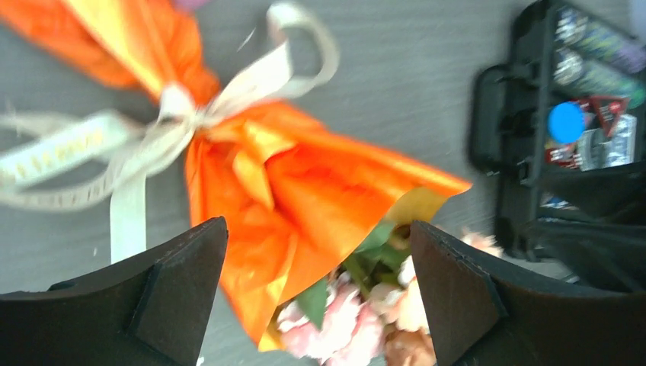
Question: The orange paper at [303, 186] closer than 8 centimetres to the fingertips? Return JSON.
Answer: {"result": false}

Question: The limp cream ribbon closer than 30 centimetres to the fingertips? Return JSON.
Answer: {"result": true}

